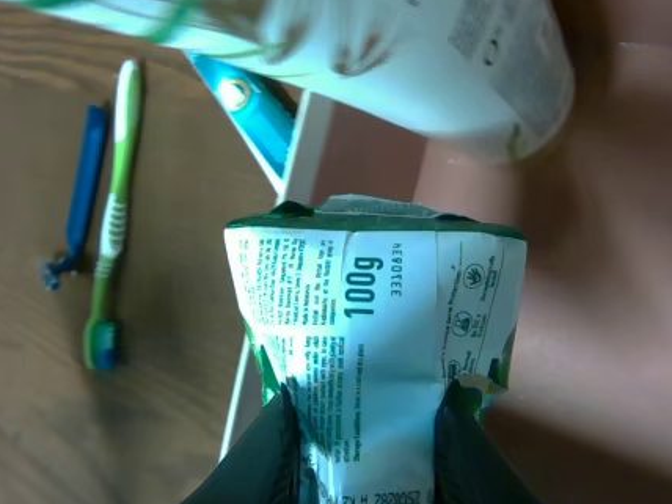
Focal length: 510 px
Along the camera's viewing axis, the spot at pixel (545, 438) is 19.0 centimetres out.
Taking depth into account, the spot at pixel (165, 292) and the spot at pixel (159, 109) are 10.7 centimetres apart.
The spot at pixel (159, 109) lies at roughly 30.2 centimetres from the camera.
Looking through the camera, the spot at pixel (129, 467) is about 30.8 centimetres away.
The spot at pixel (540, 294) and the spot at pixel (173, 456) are 21.9 centimetres apart.
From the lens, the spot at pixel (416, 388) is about 8.5 centimetres away.
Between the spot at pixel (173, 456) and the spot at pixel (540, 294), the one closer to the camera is the spot at pixel (540, 294).
